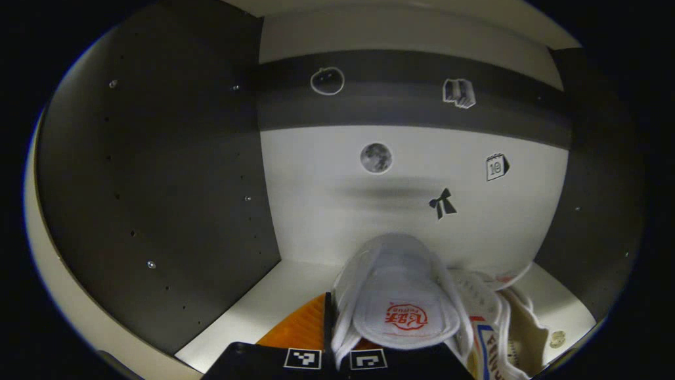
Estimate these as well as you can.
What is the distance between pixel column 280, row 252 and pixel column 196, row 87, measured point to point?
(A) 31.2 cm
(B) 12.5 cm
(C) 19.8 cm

A

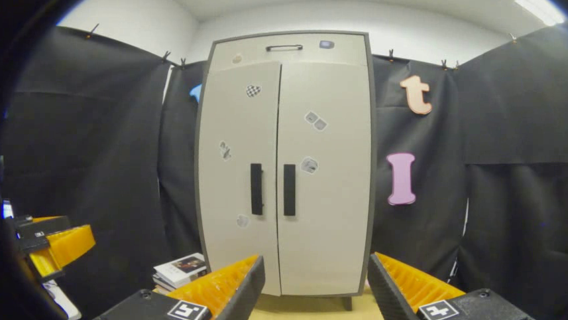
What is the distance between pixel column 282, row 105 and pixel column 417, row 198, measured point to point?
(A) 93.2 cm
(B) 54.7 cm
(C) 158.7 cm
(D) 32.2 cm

A

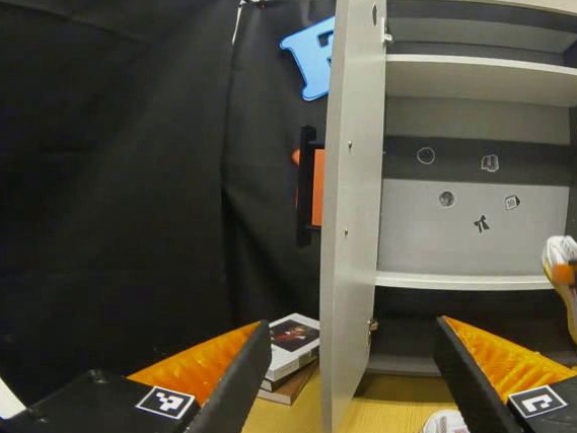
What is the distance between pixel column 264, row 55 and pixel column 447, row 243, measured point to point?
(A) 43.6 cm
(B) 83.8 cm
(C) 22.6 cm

B

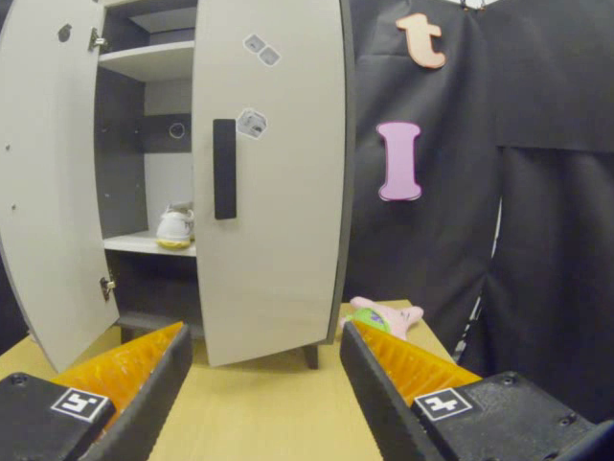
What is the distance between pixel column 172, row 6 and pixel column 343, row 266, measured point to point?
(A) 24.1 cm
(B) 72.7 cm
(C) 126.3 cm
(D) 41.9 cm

B

